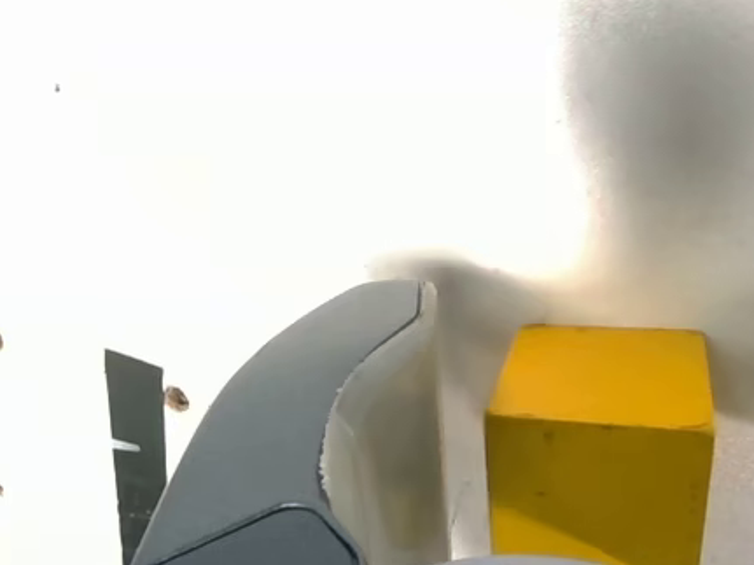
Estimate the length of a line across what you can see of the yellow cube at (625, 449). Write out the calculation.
Physical size ≈ 3.9 cm
Edges: (486, 445), (713, 453)
Apparent size = sqrt((713 - 486)^2 + (453 - 445)^2) = 227 px
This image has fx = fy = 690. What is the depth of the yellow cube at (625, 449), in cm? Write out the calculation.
Distance = focal length * physical size / apparent size = 690 * 3.9 / 227 = 11.9 cm
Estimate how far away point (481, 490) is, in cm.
18.5
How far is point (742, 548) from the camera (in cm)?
17.0
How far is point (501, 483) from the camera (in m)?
0.130
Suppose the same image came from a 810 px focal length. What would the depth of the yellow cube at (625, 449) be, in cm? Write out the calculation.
Distance = focal length * physical size / apparent size = 810 * 3.9 / 227 = 13.9 cm
